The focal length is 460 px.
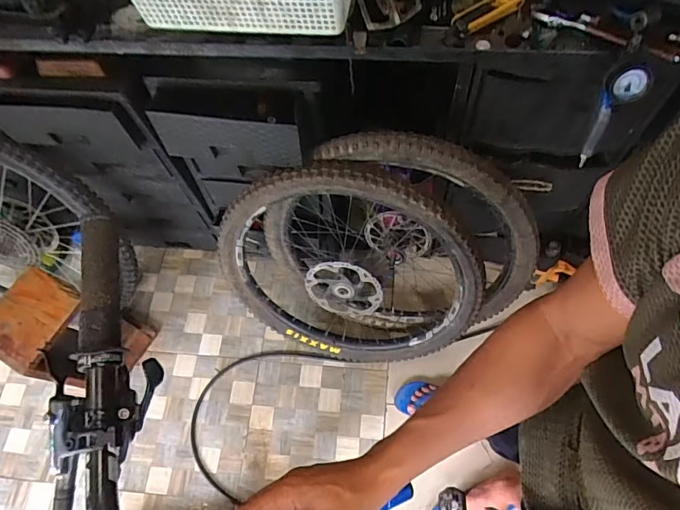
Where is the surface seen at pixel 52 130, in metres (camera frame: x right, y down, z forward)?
(-0.633, -0.274, 1.044)

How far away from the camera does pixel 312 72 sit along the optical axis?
85.2 cm

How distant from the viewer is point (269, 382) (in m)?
1.416

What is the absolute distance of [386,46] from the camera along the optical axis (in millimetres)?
762

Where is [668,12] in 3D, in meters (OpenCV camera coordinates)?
(0.492, -0.362, 0.685)

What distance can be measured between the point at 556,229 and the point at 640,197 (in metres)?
0.987

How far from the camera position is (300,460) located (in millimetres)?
1287

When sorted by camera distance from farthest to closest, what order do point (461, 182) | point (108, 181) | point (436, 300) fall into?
1. point (436, 300)
2. point (108, 181)
3. point (461, 182)

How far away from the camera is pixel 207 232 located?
4.766 ft

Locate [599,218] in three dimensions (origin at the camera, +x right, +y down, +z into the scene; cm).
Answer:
(19.7, -2.7, 34.8)

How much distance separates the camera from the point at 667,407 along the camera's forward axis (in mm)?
258

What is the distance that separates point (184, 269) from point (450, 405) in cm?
131.0

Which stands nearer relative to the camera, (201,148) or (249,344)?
(201,148)

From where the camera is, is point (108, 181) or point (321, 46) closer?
point (321, 46)

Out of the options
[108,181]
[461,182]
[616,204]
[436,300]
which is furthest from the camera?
[436,300]

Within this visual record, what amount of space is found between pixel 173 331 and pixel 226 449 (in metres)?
0.410

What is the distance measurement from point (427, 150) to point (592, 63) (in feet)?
1.023

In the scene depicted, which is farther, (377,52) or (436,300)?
(436,300)

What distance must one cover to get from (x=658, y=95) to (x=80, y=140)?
118.0 cm

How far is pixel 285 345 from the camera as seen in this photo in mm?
1440

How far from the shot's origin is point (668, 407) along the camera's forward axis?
25.7 cm

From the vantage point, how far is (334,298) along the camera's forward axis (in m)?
1.199

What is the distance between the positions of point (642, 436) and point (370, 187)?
2.370ft
